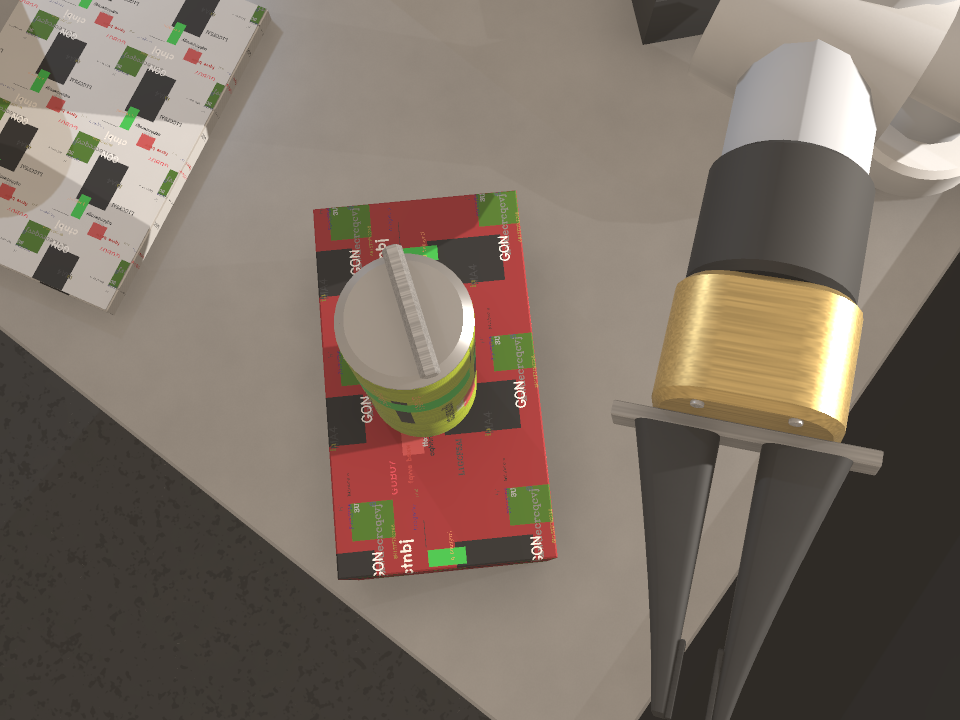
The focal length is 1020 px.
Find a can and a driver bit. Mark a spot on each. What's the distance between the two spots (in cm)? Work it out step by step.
Can: at (391, 353), depth: about 37.6 cm
Driver bit: at (411, 311), depth: about 37.2 cm
Difference in the image plane: about 1.7 cm
Depth difference = 37.6 - 37.2 = 0.4 cm
Distance = sqrt(difference in the image plane^2 + depth difference^2) = sqrt(1.7^2 + 0.4^2) = 1.7 cm
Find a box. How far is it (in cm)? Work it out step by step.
Pixel: (465, 467)
Opposite edges: (412, 200), (448, 570)
Size in the image = sqrt((448 - 412)^2 + (570 - 200)^2) = 372 px
Actual size: about 19.0 cm
Distance = focal length * actual size / size in the image = 1020 * 19.0 / 372 = 52.1 cm
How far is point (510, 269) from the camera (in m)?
0.523
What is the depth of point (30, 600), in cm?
131.0
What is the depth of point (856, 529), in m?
0.836
